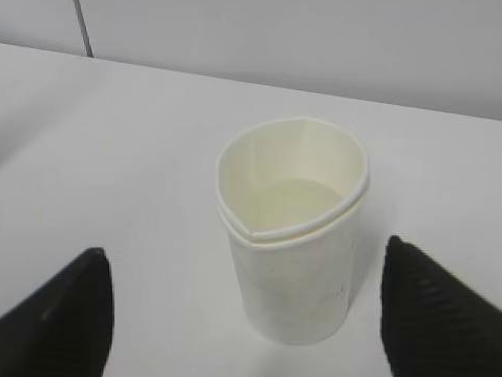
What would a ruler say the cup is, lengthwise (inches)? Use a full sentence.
Based on the photo, the length of the cup is estimated at 4.3 inches.

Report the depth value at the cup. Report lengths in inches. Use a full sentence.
The z-distance from the camera to the cup is 10.4 inches.

